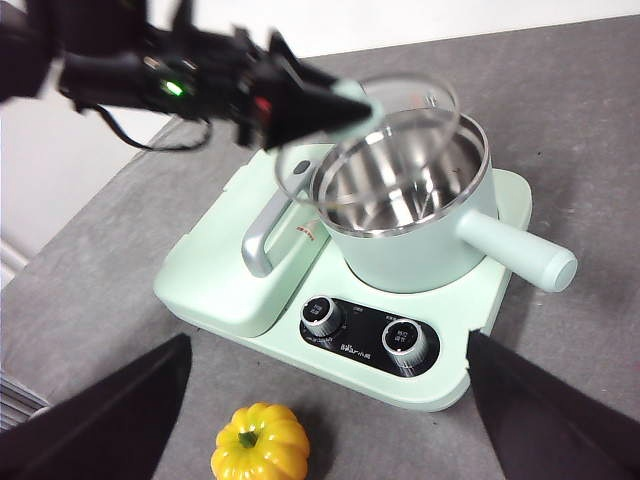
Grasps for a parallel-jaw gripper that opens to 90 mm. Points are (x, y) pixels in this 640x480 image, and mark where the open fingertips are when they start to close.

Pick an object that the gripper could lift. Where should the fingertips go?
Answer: [[372, 363], [443, 329]]

